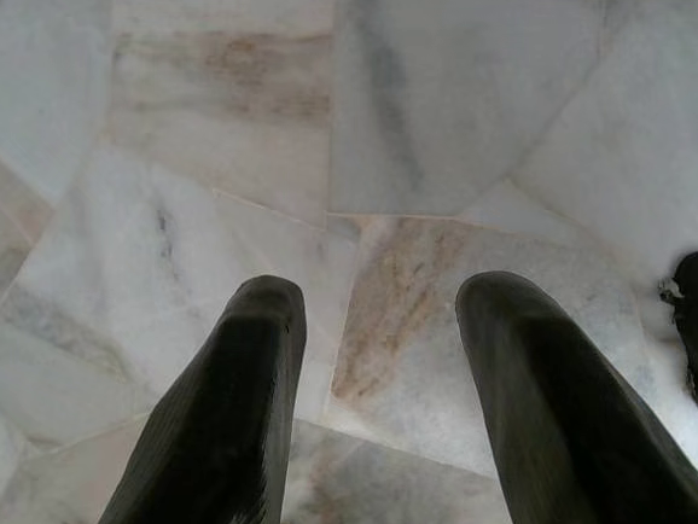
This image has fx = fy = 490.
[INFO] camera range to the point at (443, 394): 640mm
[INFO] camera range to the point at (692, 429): 590mm
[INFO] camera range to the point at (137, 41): 719mm
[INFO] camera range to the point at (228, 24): 685mm
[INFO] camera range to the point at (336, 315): 662mm
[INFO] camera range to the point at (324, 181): 662mm
